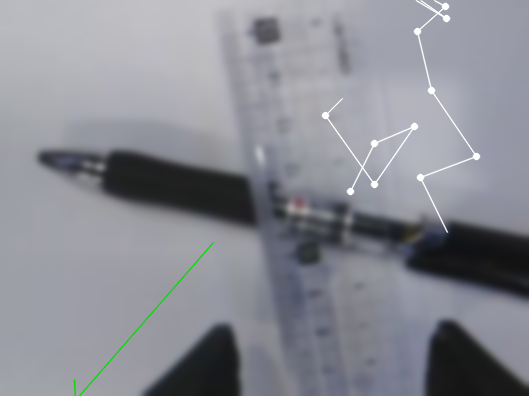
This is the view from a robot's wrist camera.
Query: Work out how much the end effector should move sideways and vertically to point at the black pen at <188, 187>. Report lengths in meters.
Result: 0.033 meters left, then 0.033 meters up
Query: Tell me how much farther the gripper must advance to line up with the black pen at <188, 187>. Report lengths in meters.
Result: 0.014 meters
